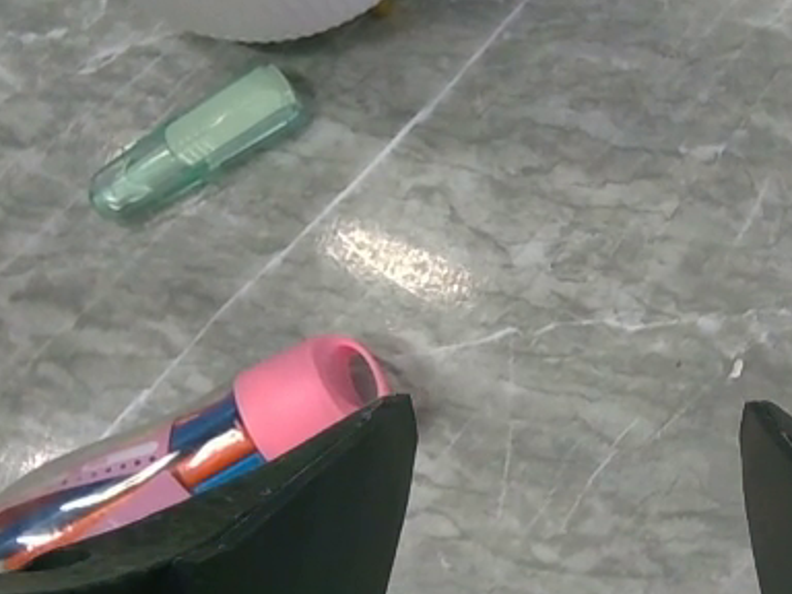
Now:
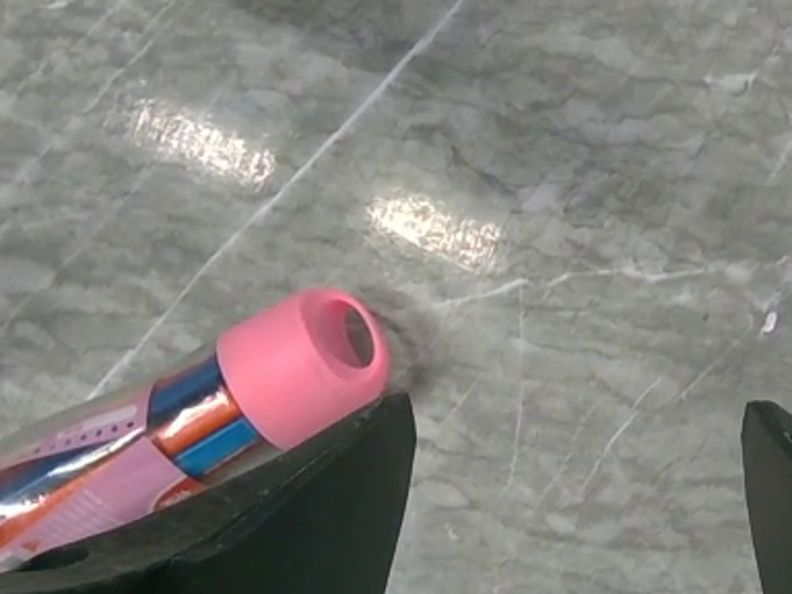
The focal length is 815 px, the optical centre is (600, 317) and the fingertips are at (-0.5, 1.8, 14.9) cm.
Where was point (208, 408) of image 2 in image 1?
[226, 444]
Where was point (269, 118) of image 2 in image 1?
[281, 177]
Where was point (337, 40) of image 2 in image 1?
[345, 107]
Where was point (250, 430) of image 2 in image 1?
[262, 462]
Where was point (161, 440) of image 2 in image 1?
[181, 473]
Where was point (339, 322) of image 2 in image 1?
[344, 365]
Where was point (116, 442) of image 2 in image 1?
[139, 475]
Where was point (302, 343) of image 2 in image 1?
[312, 383]
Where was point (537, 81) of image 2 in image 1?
[528, 148]
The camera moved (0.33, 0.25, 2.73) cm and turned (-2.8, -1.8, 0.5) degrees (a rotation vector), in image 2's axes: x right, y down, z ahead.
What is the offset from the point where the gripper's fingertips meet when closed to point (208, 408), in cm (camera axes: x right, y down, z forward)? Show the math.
In image 1: (226, 444)
Lens distortion: small
Without the rotation = (226, 444) rotated by (2.8, 1.8, -0.5) degrees = (260, 405)
Parallax in x = 260 − 208 = 52 px
Pixels from centre = 260 − 600 = -340 px
Depth = (focal length × move right − pixels from centre × move ahead) / parallax = (815 × 0.33 − (-340) × 2.73) / 52 = (268.95 − (-928.2)) / 52 = 1197.15 / 52 = 23.0 cm
Right of the camera = (x − centre x) × depth / focal length = (208 − 600) × 23.0 / 815 = -11.1 cm
Down from the camera = (y − centre y) × depth / focal length = (408 − 317) × 23.0 / 815 = 2.6 cm
Offset = (right, down, depth) − fingertips = (-11.1, 2.6, 23.0) − (-0.5, 1.8, 14.9) = (-10.6, 0.8, 8.1) cm
Between the fingers? no
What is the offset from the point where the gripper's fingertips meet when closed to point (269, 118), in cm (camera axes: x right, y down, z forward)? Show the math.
In image 1: (281, 177)
Lens distortion: small
Without the rotation = (281, 177) rotated by (2.8, 1.8, -0.5) degrees = (306, 140)
Parallax in x = 306 − 269 = 37 px
Pixels from centre = 306 − 600 = -294 px
Depth = (focal length × move right − pixels from centre × move ahead) / parallax = (815 × 0.33 − (-294) × 2.73) / 37 = (268.95 − (-802.62)) / 37 = 1071.57 / 37 = 29.0 cm
Right of the camera ≈ -11.9 cm
Down from the camera ≈ -7.1 cm
Offset = (right, down, depth) − fingertips = (-11.9, -7.1, 29.0) − (-0.5, 1.8, 14.9) = (-11.4, -8.9, 14.1) cm
Between the fingers? no
